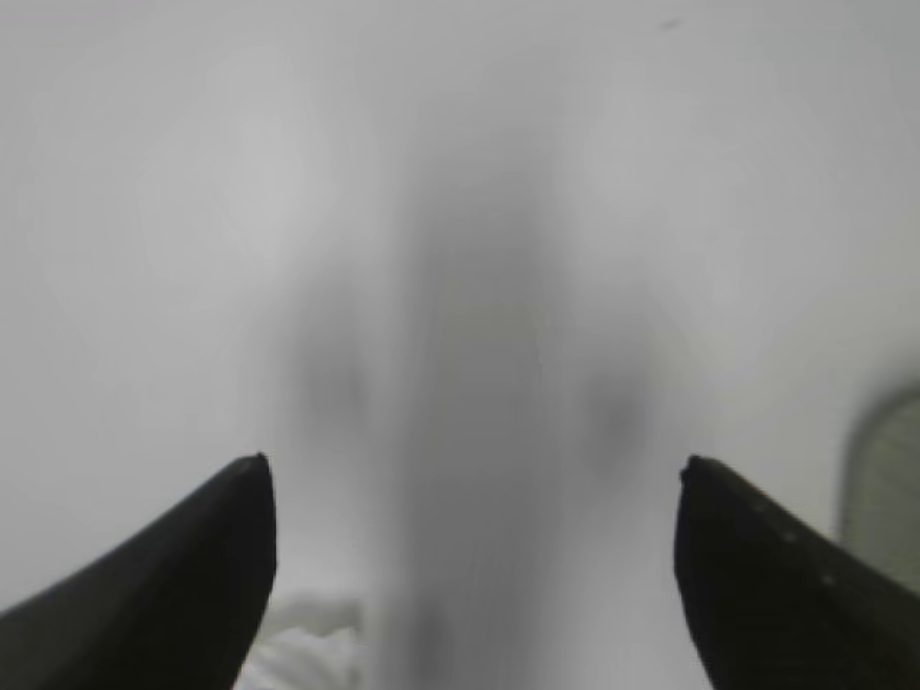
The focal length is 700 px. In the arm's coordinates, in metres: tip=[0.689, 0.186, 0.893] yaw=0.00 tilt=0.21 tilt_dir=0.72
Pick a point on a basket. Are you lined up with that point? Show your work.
Basket: pixel (889, 482)
Spot straight below the gripper: (417, 347)
Error right in the image ≈ 0.169 m
Error up in the image ≈ -0.052 m
Image right, in the arm's axes = (cos(yaw), sin(yaw)) = (cos(0.00), sin(0.00)) = (1.000, 0.000)
Image up, in the arm's axes = (-sin(yaw), cos(yaw)) = (0.000, 1.000)
Move = error right × image right + error up × image up = 0.169 × (1.000, 0.000) + (-0.052) × (0.000, 1.000) = (0.169, -0.052) m
New position = tip + move = (0.689, 0.186) + (0.169, -0.052) = (0.858, 0.134) m
Distance to move = √(0.169² + (-0.052)²) = 0.177 m
Lined up (within 0.02 m)? 0.177 ≥ 0.02, so no
